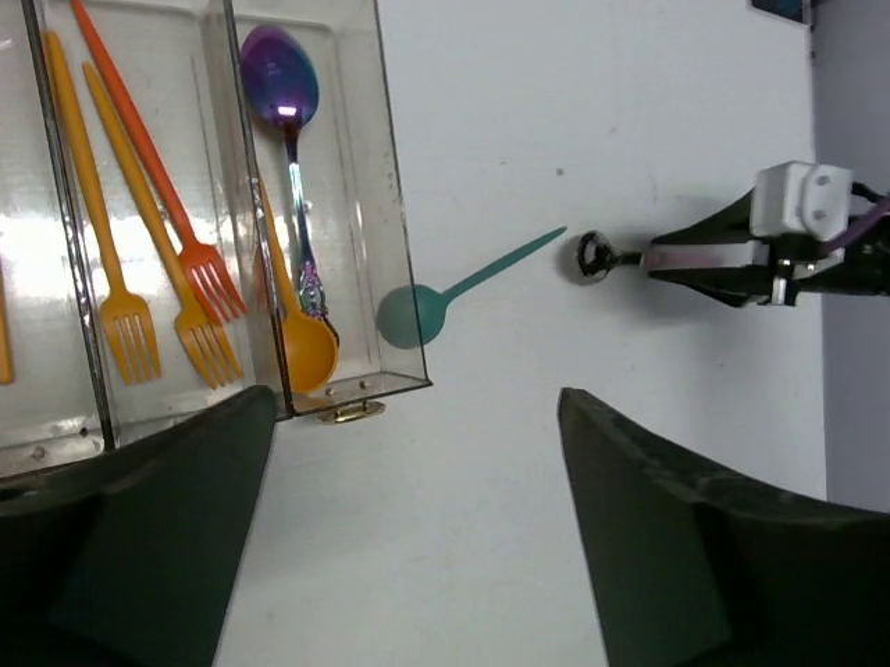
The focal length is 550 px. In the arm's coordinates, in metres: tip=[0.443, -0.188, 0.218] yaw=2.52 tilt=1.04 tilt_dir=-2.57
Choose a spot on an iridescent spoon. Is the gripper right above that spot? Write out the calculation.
Iridescent spoon: pixel (280, 79)
Going straight down, the gripper lands at: (247, 381)
Offset right in the image ≈ 0.006 m
Offset up in the image ≈ 0.168 m
Image right, in the arm's axes = (cos(yaw), sin(yaw)) = (cos(2.52), sin(2.52)) = (-0.813, 0.582)
Image up, in the arm's axes = (-sin(yaw), cos(yaw)) = (-0.582, -0.813)
Move = offset right × image right + offset up × image up = 0.006 × (-0.813, 0.582) + 0.168 × (-0.582, -0.813) = (-0.103, -0.133) m
Goal = tip + move = (0.443, -0.188) + (-0.103, -0.133) = (0.340, -0.321) m
Distance to move = √((-0.103)² + (-0.133)²) = 0.168 m
Lined up (within 0.02 m)? 0.168 ≥ 0.02, so no
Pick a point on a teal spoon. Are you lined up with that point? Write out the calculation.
Teal spoon: pixel (397, 325)
Going straight down, the gripper lands at: (247, 381)
Offset right in the image ≈ 0.081 m
Offset up in the image ≈ 0.033 m
Image right, in the arm's axes = (cos(yaw), sin(yaw)) = (cos(2.52), sin(2.52)) = (-0.813, 0.582)
Image up, in the arm's axes = (-sin(yaw), cos(yaw)) = (-0.582, -0.813)
Move = offset right × image right + offset up × image up = 0.081 × (-0.813, 0.582) + 0.033 × (-0.582, -0.813) = (-0.085, 0.020) m
Goal = tip + move = (0.443, -0.188) + (-0.085, 0.020) = (0.358, -0.168) m
Distance to move = √((-0.085)² + 0.020²) = 0.087 m
Lined up (within 0.02 m)? 0.087 ≥ 0.02, so no
